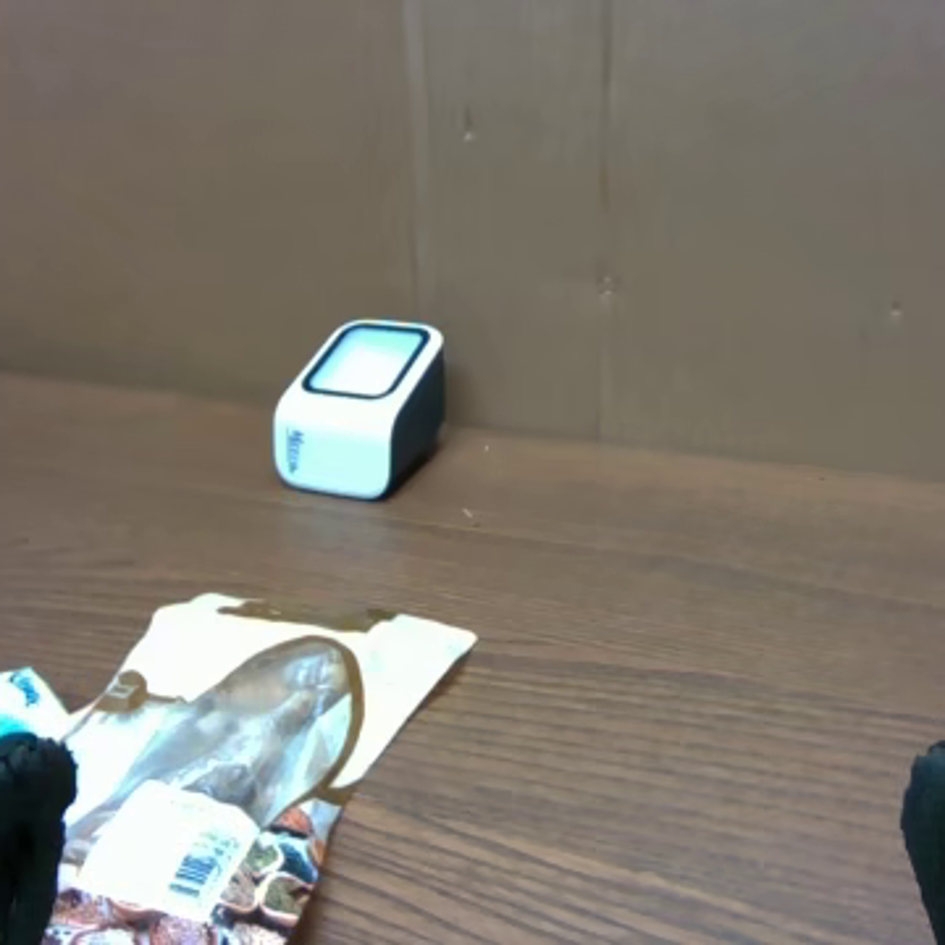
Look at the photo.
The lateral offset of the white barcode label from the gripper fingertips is 0.11m left.
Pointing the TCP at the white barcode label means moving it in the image down.
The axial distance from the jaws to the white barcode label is 0.13m.
